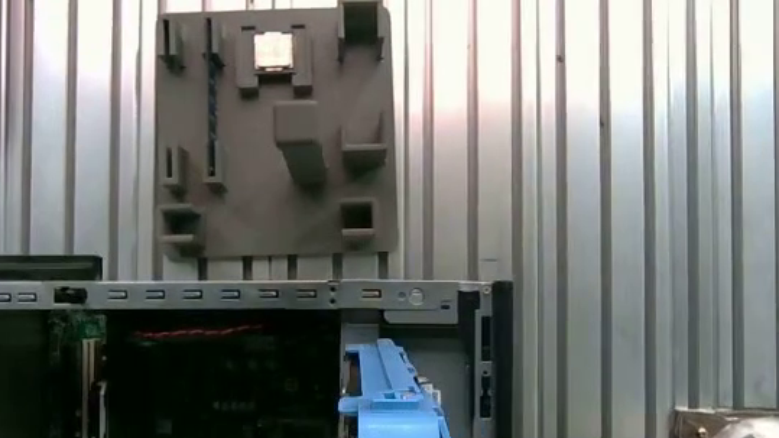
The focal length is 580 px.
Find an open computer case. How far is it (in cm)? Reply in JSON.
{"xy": [214, 294], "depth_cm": 33.3}
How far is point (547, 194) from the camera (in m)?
0.512
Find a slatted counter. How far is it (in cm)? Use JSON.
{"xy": [619, 169], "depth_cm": 51.3}
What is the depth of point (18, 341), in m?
0.436
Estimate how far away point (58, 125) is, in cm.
51.0
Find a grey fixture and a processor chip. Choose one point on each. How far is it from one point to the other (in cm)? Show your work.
Grey fixture: pixel (256, 220), depth ≈ 50.2 cm
Processor chip: pixel (273, 51), depth ≈ 49.1 cm
Gap in the image plane ≈ 14.5 cm
Depth gap = 50.2 − 49.1 = 1.1 cm
Total distance = √(gap in the image plane² + depth gap²) = √(14.5² + 1.1²) = 14.5 cm
